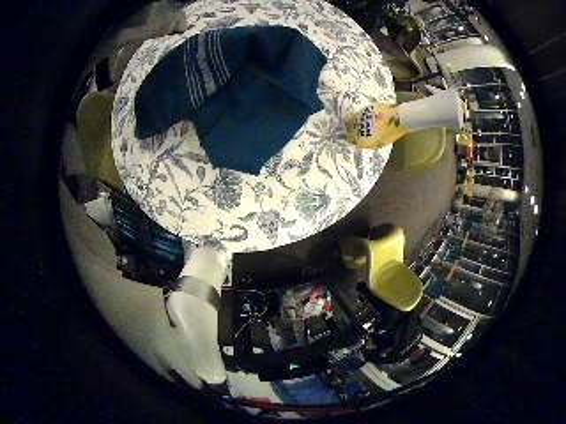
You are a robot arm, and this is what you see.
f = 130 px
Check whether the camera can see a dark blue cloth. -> yes
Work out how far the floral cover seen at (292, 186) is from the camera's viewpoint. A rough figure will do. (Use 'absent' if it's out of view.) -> ~0.28 m
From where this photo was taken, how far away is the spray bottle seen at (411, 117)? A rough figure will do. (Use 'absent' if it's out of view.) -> ~0.16 m
